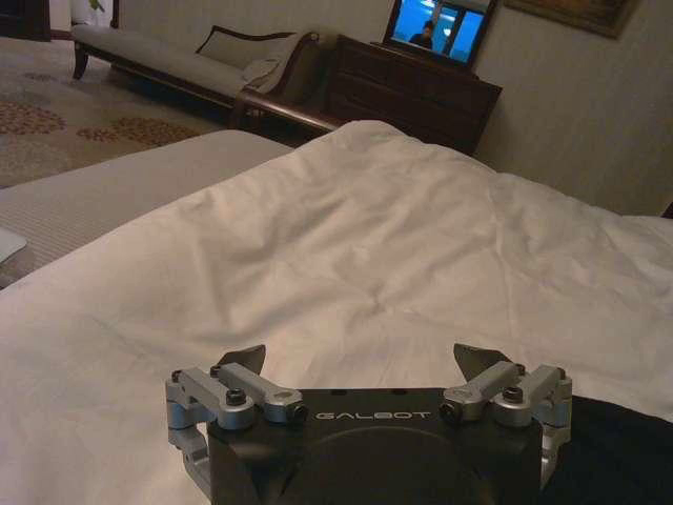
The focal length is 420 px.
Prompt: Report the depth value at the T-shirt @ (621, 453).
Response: 0.383 m

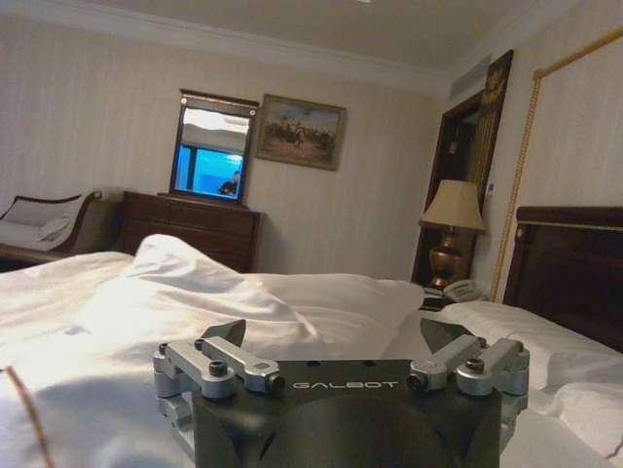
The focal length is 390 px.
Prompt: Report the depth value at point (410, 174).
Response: 3.810 m

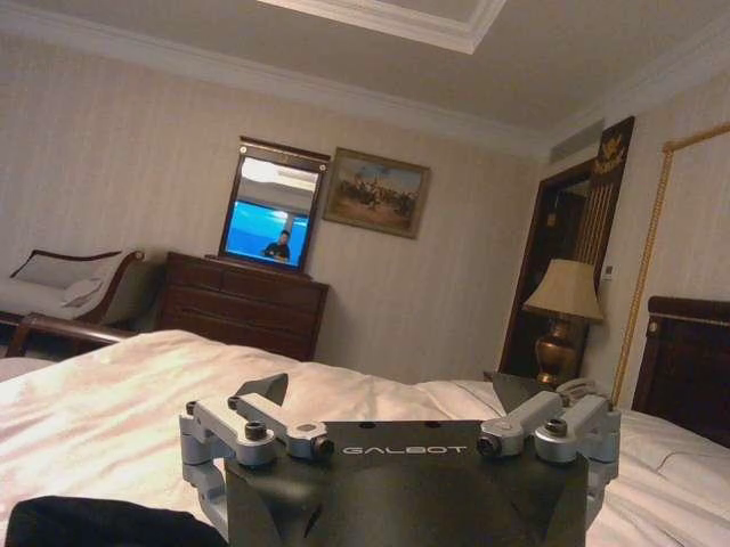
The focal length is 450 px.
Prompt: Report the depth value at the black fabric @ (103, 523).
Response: 0.516 m

